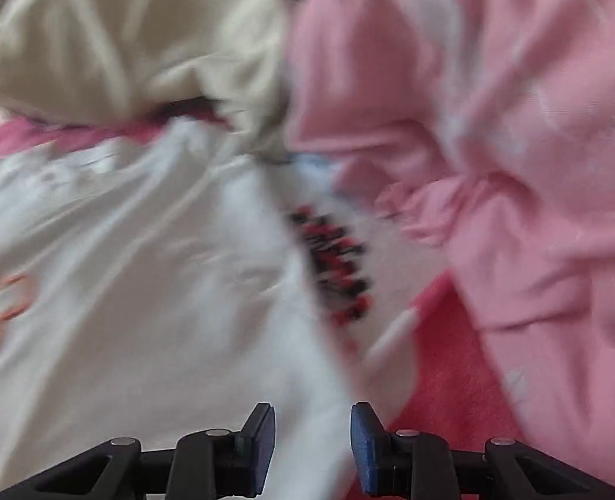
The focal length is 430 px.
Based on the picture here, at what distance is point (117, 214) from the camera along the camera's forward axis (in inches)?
11.40

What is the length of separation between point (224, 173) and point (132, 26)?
0.205 meters

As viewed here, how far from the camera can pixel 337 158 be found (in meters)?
0.283

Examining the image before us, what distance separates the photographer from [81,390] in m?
0.196

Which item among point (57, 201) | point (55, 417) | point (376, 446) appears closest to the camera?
point (376, 446)

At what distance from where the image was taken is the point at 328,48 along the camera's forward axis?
0.671 ft

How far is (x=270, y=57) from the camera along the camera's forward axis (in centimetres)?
28.4

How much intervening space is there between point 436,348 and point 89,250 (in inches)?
8.96

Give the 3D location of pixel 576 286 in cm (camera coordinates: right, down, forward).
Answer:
(10.9, 1.1, 15.1)

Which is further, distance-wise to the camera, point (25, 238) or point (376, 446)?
point (25, 238)

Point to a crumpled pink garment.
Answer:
[579,173]

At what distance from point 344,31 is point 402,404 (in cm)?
17.8

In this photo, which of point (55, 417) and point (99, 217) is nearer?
point (55, 417)

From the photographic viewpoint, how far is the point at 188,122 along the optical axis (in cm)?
34.8

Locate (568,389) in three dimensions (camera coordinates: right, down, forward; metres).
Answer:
(0.110, 0.055, 0.151)

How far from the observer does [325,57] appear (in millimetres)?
213

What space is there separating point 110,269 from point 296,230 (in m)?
0.121

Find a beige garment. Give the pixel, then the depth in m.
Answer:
[132,28], 0.359 m

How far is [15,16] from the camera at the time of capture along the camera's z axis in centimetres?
34.2
